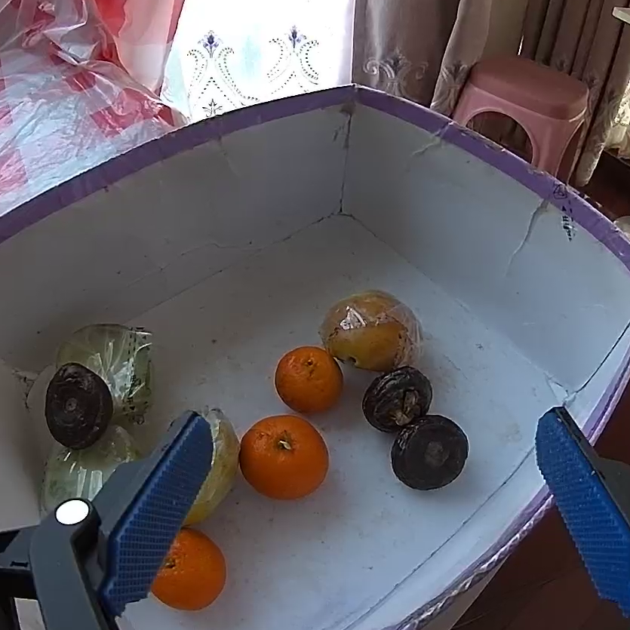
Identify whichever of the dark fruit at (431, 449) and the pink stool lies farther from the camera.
the pink stool
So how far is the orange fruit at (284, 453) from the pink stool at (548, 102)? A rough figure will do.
38 inches
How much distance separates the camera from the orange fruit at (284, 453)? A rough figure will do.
8 inches
